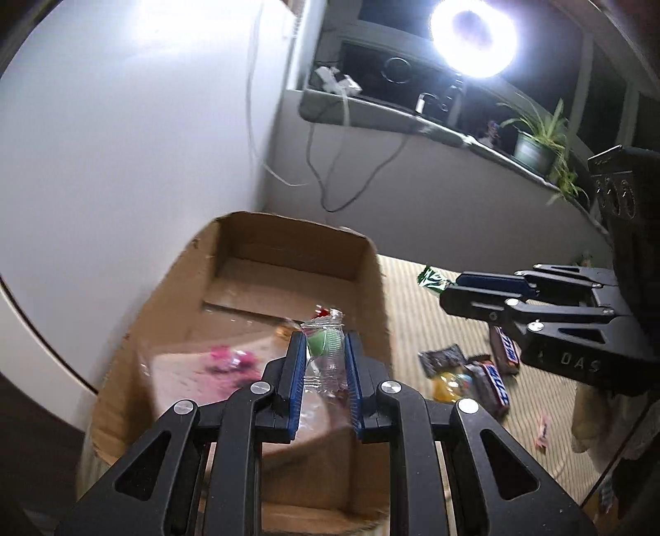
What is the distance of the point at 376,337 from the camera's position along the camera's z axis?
7.47 inches

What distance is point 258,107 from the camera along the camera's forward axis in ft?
1.261

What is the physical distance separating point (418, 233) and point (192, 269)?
62.5 cm

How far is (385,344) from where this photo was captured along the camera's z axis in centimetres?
17.1

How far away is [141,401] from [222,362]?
2.88 inches

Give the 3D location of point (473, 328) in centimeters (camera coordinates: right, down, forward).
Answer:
(18.9, 6.9, 27.9)

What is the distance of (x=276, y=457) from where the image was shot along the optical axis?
0.381ft

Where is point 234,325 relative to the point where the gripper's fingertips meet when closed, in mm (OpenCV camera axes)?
(-82, 12, 87)

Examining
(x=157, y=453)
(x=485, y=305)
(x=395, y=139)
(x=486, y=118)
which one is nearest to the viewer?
(x=157, y=453)

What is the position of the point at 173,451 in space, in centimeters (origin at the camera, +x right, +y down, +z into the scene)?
(-4.0, 4.7, 4.5)

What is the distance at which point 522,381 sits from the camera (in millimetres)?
224

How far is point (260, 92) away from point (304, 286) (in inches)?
14.55

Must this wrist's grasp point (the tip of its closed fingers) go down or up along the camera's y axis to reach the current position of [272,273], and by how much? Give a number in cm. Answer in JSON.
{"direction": "up", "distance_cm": 3.6}

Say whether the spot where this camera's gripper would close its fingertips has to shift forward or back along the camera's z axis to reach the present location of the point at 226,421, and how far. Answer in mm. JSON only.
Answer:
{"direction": "back", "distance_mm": 70}

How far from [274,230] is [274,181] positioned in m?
0.415

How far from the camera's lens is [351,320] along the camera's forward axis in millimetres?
251

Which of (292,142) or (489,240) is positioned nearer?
(292,142)

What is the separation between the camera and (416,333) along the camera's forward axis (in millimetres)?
258

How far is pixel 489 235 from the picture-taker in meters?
0.659

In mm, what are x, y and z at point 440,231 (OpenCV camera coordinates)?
(334, -122, 674)

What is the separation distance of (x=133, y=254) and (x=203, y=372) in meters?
0.139

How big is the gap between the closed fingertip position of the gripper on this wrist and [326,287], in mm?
150

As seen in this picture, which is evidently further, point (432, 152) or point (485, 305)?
point (432, 152)

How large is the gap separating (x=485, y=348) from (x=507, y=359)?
3.5cm

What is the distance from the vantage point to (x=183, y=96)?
17.8 centimetres

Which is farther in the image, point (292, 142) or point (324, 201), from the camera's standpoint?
point (324, 201)

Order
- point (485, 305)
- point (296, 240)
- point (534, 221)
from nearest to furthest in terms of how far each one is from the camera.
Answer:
point (485, 305) → point (296, 240) → point (534, 221)
